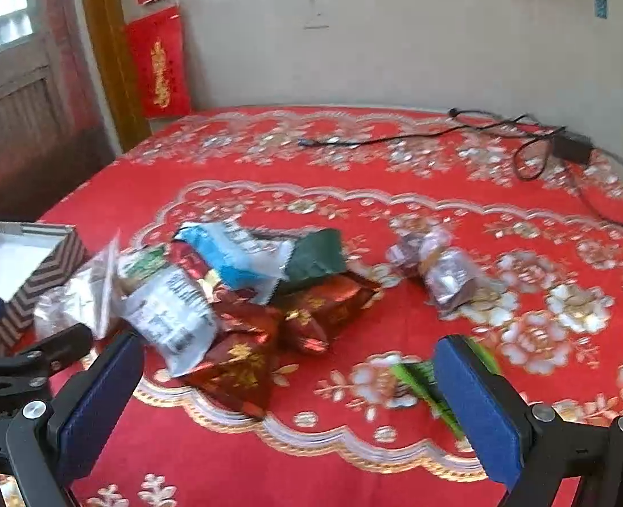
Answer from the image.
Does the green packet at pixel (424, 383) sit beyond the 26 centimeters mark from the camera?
no
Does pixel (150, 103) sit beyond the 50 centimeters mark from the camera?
yes
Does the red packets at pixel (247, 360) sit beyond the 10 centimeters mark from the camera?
yes
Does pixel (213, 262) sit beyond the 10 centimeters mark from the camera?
yes
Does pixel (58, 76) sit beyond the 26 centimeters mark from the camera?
yes
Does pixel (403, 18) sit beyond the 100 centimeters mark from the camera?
no
